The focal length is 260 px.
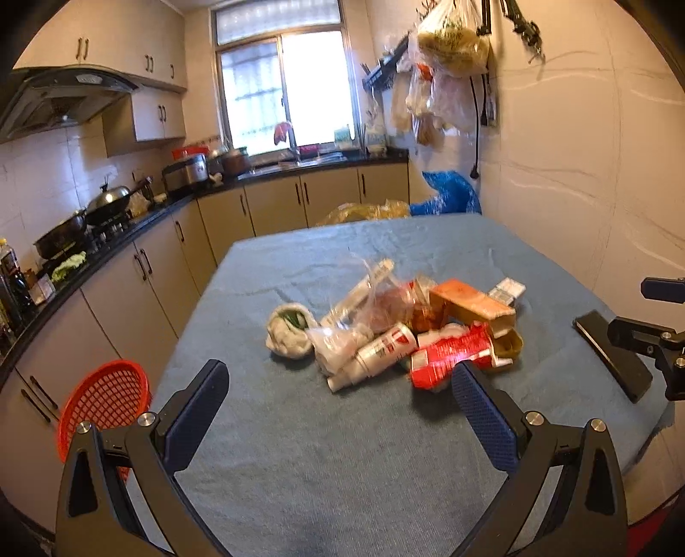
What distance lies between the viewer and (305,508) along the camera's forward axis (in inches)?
5.81

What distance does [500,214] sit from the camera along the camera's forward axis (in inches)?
29.73

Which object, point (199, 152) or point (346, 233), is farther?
point (199, 152)

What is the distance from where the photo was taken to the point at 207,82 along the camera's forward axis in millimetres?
1505

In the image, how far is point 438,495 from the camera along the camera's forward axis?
0.145 m

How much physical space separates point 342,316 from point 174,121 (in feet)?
7.319

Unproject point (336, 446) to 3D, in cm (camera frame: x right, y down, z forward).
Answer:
(-0.4, 14.1, 19.9)

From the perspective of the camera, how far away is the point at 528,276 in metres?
0.391

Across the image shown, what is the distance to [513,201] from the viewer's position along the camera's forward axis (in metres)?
0.670

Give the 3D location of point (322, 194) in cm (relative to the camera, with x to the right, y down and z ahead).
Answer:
(-11.6, -58.1, 162.2)

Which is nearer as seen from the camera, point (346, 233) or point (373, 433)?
point (373, 433)

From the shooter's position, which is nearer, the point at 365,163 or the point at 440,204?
the point at 440,204

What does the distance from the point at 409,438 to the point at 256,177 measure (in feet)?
5.475

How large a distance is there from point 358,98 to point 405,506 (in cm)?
232.9

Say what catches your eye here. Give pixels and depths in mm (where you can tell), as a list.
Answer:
- crumpled red wrapper (454,355)
- table (299,450): 197 mm

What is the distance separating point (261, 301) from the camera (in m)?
0.408

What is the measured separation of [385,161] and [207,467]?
68.17 inches

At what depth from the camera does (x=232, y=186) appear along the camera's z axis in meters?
1.528
